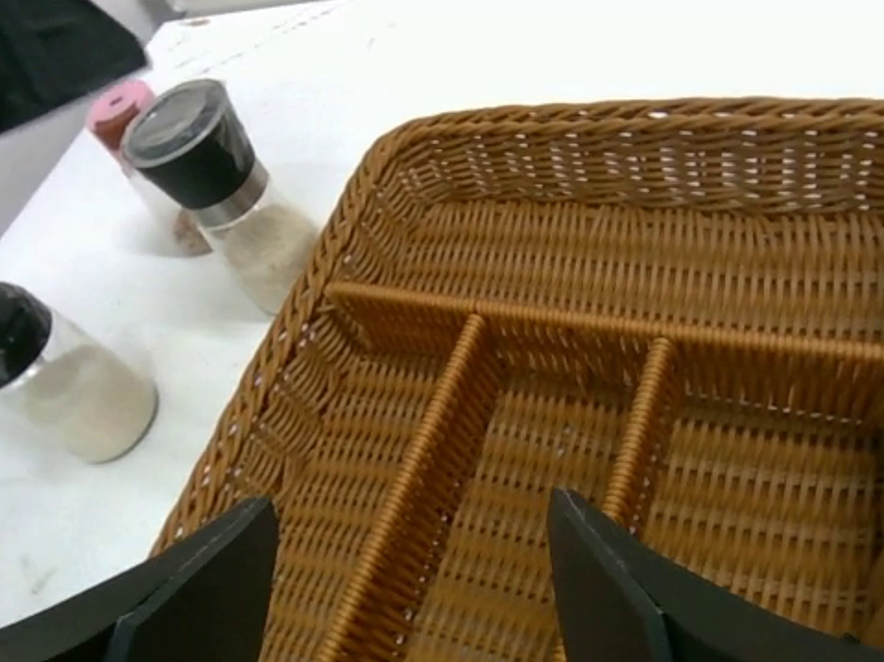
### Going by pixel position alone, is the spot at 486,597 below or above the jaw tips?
The spot at 486,597 appears below the jaw tips in the image.

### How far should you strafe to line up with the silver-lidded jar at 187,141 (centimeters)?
Roughly 11.4 cm left.

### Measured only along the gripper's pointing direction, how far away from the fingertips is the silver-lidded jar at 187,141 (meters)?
0.248 m ahead.

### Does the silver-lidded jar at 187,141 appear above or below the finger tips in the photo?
The silver-lidded jar at 187,141 appears above the finger tips in the photo.

